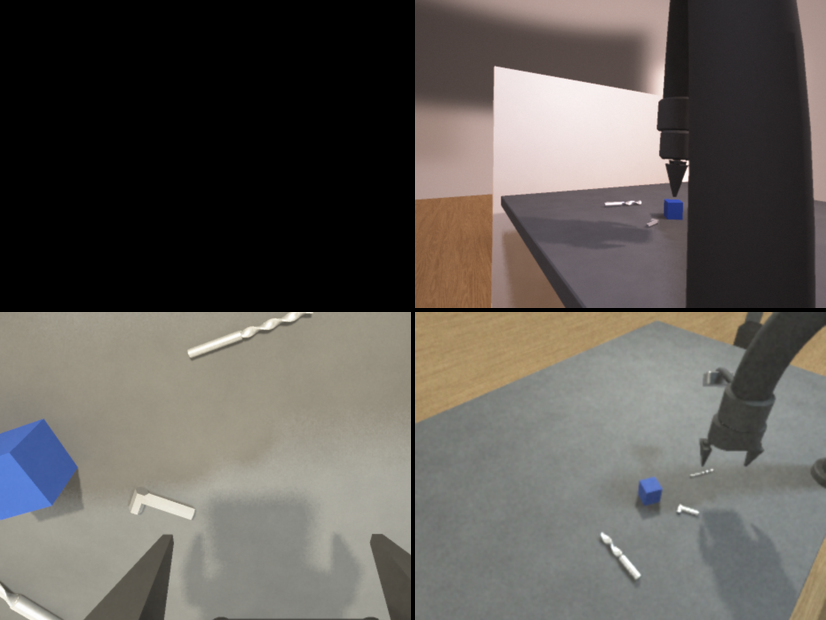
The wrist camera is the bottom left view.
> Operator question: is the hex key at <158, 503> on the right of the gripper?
No
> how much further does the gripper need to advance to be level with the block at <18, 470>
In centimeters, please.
Roughly 4.3 centimeters.
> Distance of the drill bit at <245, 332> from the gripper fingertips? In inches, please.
The gap is 3.8 inches.
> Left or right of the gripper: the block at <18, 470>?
Left!
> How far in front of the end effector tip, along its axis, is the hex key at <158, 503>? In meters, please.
I'd say 0.073 meters.
